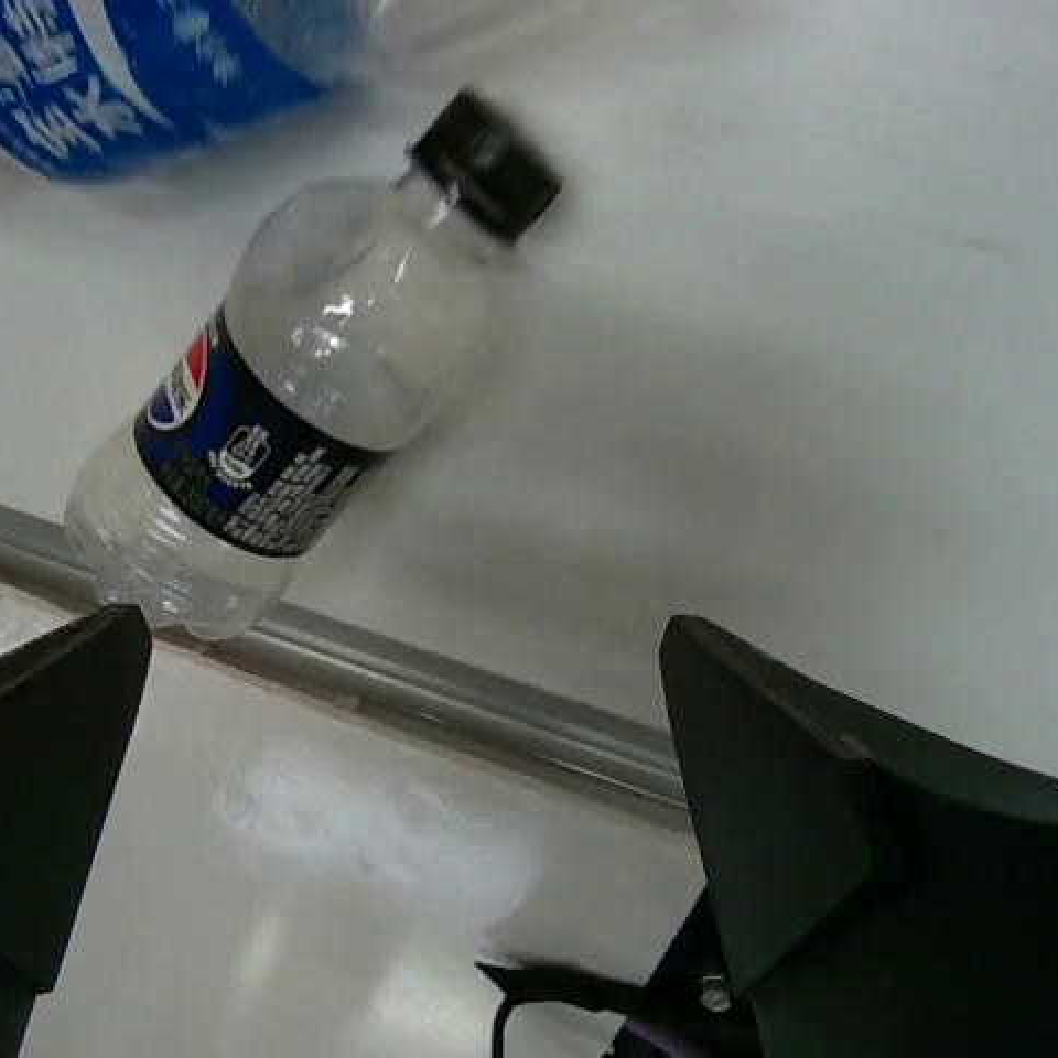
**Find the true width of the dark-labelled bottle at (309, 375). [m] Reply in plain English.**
My estimate is 0.054m.

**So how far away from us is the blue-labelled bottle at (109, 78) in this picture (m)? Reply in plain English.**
Maybe 0.164m.

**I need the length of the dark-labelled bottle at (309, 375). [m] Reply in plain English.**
Around 0.148m, longest side.

